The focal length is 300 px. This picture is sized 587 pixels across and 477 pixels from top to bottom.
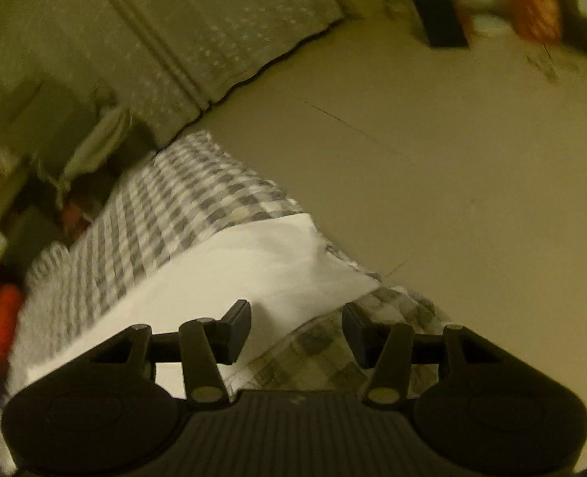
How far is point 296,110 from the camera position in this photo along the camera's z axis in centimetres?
122.1

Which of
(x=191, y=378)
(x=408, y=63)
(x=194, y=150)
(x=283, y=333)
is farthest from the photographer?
(x=408, y=63)

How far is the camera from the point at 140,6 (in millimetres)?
1176

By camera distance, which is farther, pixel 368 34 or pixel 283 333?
pixel 368 34

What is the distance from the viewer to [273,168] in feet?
3.391

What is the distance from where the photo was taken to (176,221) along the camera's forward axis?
306mm

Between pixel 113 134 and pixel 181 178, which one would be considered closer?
pixel 181 178

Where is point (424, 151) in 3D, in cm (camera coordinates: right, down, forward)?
(35.1, -23.3, 73.2)

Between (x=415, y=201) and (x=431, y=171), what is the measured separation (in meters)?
0.105

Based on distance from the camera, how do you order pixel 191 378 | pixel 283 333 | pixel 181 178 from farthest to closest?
pixel 181 178 > pixel 283 333 > pixel 191 378

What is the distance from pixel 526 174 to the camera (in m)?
0.533

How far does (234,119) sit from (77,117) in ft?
3.173

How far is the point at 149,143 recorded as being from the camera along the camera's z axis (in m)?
1.725

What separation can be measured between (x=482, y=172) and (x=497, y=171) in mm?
40

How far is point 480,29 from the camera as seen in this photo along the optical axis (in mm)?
890

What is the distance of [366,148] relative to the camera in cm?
85.4

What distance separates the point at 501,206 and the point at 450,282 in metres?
0.212

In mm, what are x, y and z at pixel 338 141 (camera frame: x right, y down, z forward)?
(148, -315, 941)

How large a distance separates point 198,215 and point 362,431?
0.897 feet

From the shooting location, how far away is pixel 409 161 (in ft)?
2.423

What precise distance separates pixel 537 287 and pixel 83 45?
7.312 feet

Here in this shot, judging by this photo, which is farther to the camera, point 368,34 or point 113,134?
point 368,34

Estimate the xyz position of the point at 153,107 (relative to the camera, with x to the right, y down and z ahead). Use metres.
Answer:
(-0.876, -0.819, 1.622)
